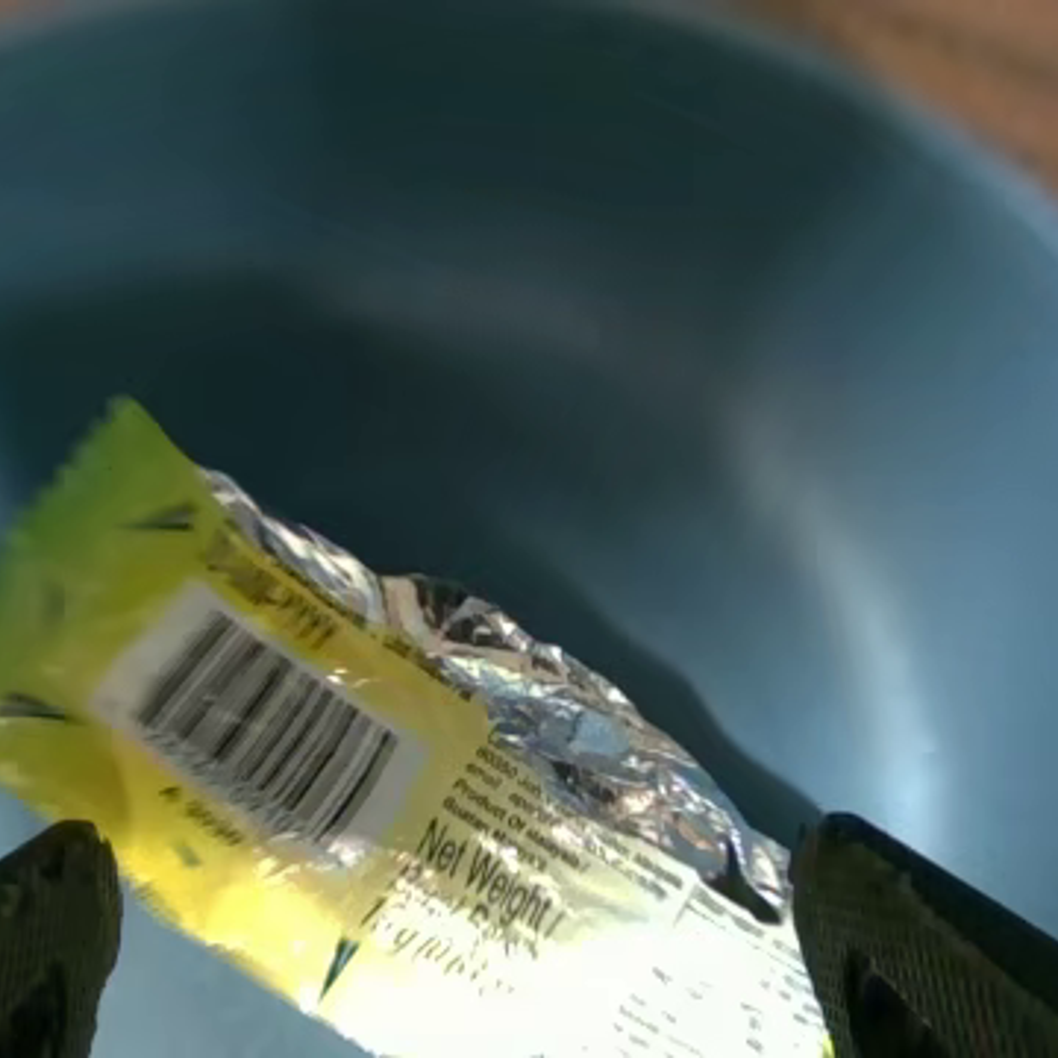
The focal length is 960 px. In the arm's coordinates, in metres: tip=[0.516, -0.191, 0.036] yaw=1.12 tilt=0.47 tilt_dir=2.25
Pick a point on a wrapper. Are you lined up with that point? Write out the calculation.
Wrapper: pixel (386, 794)
Spot straight below the gripper: (426, 845)
Gap right in the image ≈ -0.005 m
Gap up in the image ≈ 0.005 m
Image right, in the arm's axes = (cos(yaw), sin(yaw)) = (cos(1.12), sin(1.12)) = (0.436, 0.900)
Image up, in the arm's axes = (-sin(yaw), cos(yaw)) = (-0.900, 0.436)
Move = gap right × image right + gap up × image up = -0.005 × (0.436, 0.900) + 0.005 × (-0.900, 0.436) = (-0.007, -0.002) m
Goal = tip + move = (0.516, -0.191) + (-0.007, -0.002) = (0.509, -0.193) m
Distance to move = √((-0.007)² + (-0.002)²) = 0.007 m
Lined up (within 0.02 m)? 0.007 < 0.02, so yes
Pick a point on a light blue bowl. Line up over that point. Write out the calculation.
Light blue bowl: pixel (536, 274)
Spot straight below the gripper: (426, 845)
Gap right in the image ≈ 0.020 m
Gap up in the image ≈ 0.067 m
Image right, in the arm's axes = (cos(yaw), sin(yaw)) = (cos(1.12), sin(1.12)) = (0.436, 0.900)
Image up, in the arm's axes = (-sin(yaw), cos(yaw)) = (-0.900, 0.436)
Move = gap right × image right + gap up × image up = 0.020 × (0.436, 0.900) + 0.067 × (-0.900, 0.436) = (-0.052, 0.047) m
Goal = tip + move = (0.516, -0.191) + (-0.052, 0.047) = (0.464, -0.144) m
Distance to move = √((-0.052)² + 0.047²) = 0.070 m
Lined up to begin with (within 0.02 m)? 0.070 ≥ 0.02, so no
